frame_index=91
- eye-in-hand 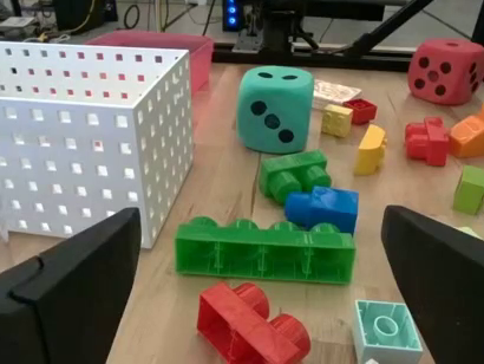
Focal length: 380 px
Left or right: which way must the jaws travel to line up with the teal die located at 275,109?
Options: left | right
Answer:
right
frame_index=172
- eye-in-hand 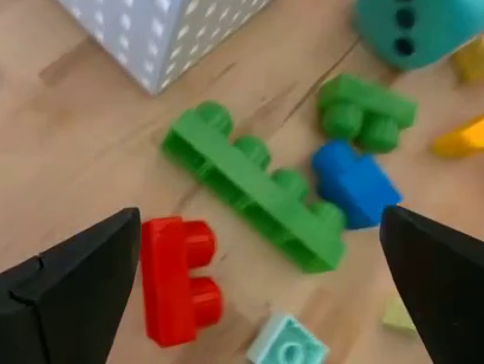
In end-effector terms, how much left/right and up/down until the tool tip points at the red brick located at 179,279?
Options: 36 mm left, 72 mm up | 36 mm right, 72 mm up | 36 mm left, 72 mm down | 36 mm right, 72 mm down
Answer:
36 mm left, 72 mm down
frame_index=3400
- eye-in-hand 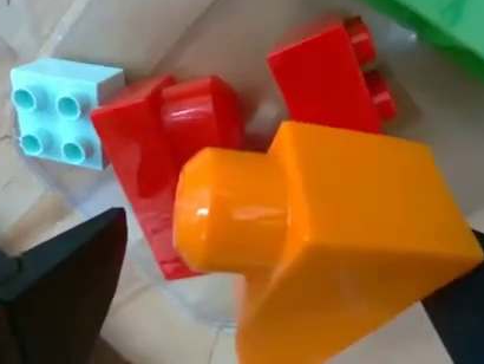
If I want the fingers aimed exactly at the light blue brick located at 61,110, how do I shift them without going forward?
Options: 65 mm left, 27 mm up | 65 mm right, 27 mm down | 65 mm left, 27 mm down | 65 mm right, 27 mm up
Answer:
65 mm left, 27 mm up
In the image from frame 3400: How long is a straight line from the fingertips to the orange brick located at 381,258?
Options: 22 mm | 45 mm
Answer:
45 mm
